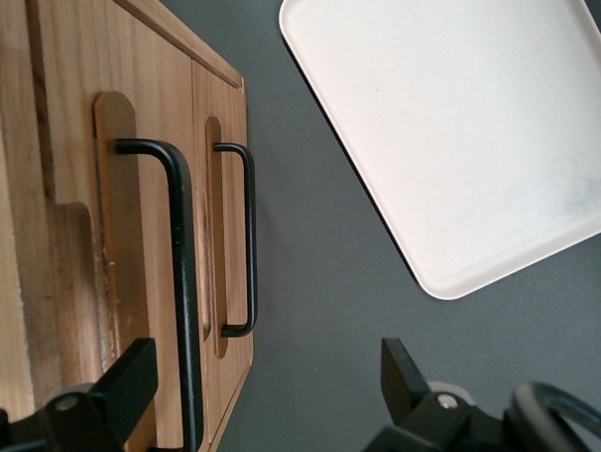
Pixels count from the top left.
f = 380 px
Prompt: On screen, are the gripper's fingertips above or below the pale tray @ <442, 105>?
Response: below

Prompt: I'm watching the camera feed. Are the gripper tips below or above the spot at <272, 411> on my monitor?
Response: above

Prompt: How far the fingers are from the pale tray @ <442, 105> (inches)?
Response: 14

